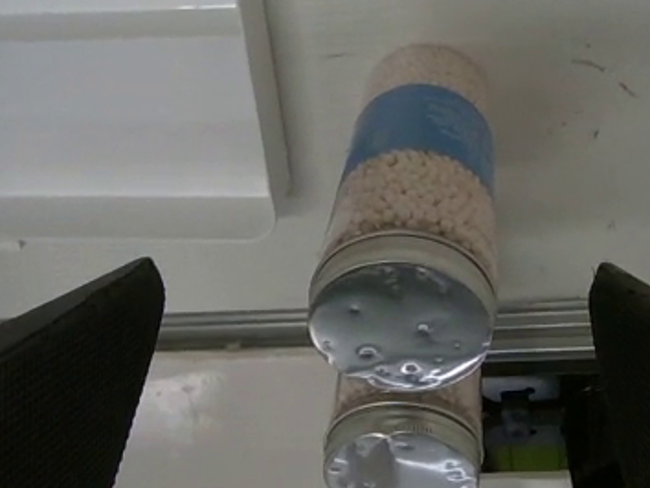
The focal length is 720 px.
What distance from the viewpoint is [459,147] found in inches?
10.00

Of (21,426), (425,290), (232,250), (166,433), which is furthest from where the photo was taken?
(166,433)

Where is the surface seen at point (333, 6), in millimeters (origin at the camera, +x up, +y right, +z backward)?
(104, 4, -311)

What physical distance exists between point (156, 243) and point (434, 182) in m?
0.22

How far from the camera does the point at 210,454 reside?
52.6 centimetres

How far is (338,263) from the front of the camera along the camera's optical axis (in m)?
0.21

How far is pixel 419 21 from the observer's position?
1.012 feet

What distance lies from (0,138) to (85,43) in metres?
0.08

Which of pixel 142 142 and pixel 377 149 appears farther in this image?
pixel 142 142

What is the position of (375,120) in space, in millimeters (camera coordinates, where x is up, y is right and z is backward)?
(47, 19, -273)

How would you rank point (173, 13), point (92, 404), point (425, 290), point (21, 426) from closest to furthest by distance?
point (21, 426) → point (92, 404) → point (425, 290) → point (173, 13)

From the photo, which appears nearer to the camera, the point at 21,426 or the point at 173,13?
the point at 21,426

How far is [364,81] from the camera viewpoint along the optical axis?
332mm

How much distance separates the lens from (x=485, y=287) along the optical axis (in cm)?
21.3

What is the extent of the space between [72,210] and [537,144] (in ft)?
0.79

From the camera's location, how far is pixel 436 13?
305 millimetres

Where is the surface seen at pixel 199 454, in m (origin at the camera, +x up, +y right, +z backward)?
(-0.147, -0.087, -0.528)

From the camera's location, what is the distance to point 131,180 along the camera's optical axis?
0.38m

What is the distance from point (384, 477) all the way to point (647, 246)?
0.642ft

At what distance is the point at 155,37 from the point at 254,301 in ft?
0.55

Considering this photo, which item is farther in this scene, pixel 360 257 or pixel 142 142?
pixel 142 142

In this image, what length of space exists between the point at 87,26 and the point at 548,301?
0.903ft

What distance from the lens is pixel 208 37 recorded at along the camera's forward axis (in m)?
0.33
